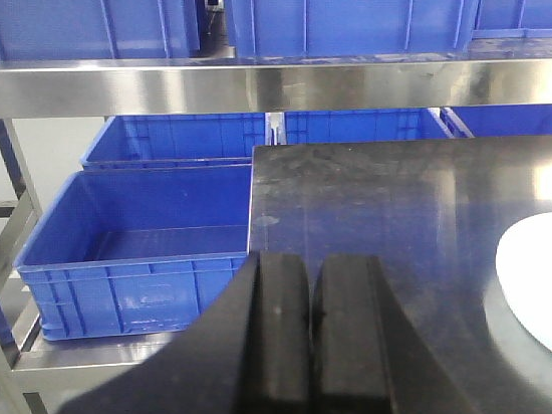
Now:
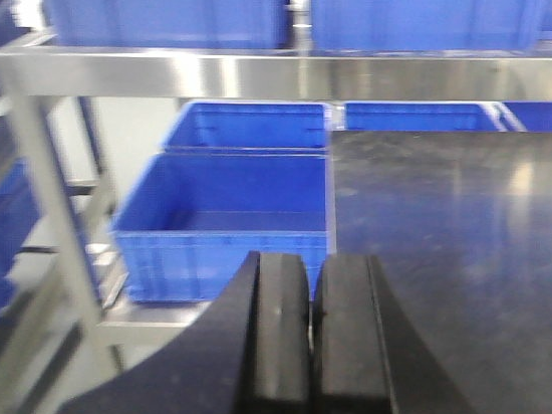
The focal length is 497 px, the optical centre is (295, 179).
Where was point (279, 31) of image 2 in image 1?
[192, 37]
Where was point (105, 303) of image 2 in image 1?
[19, 346]
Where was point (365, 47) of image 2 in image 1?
[290, 54]
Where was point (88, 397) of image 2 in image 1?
on the gripper
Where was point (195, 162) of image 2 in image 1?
[120, 178]
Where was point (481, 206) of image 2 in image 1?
[419, 229]
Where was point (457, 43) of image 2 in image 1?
[388, 47]
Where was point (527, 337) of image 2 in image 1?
[474, 393]
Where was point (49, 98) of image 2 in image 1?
out of view
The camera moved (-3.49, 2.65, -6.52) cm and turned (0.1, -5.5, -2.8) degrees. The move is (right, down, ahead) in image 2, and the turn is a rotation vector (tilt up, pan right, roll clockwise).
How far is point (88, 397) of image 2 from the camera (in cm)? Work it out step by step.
Match in image 1: it moves with the camera, so can't triangulate
Depth by eye ≈ 6.3 cm
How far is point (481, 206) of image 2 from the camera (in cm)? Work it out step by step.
Match in image 1: (419, 229)
Lens distortion: small
Corrected for the turn = (419, 229) rotated by (-0.1, 5.5, 2.8) degrees = (468, 239)
Shift in y = 239 − 206 = 33 px
Pixels from centre = 239 − 179 = 60 px
Depth = (focal length × move down − pixels from centre × move ahead) / shift = (497 × 2.65 − 60 × (-6.52)) / 33 = (1317.05 − (-391.2)) / 33 = 1708.25 / 33 = 51.8 cm
